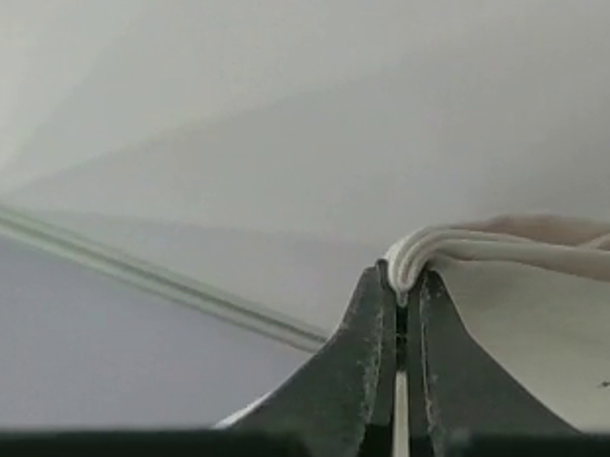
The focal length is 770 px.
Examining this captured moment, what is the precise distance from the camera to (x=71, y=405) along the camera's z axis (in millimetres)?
1003

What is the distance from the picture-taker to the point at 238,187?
2.330ft

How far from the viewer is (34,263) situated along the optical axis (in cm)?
104.3

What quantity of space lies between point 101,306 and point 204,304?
0.430 ft

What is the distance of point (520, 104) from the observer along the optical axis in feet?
1.466

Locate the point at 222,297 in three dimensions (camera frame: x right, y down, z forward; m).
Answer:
(-0.104, 0.088, 1.040)

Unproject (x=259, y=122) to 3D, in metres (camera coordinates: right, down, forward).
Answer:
(-0.032, -0.080, 0.585)

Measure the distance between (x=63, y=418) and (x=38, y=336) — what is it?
10.7cm

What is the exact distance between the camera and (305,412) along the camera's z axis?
0.082 metres

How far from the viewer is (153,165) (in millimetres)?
734

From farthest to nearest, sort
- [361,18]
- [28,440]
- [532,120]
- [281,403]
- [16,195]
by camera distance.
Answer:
1. [16,195]
2. [532,120]
3. [361,18]
4. [281,403]
5. [28,440]

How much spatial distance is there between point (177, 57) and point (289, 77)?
8.4 centimetres

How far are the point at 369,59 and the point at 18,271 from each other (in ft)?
2.358

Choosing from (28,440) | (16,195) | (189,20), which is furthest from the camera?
(16,195)

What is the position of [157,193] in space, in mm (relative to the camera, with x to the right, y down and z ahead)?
(-144, -37, 795)

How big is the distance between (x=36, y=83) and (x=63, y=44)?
8.9 cm

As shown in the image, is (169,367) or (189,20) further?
(169,367)

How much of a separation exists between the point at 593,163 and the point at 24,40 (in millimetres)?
425

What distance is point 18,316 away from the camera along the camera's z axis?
102.4 centimetres

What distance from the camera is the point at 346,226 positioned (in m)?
0.706

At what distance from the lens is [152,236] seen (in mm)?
931

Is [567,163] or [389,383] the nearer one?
[389,383]

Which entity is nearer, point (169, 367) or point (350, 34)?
point (350, 34)
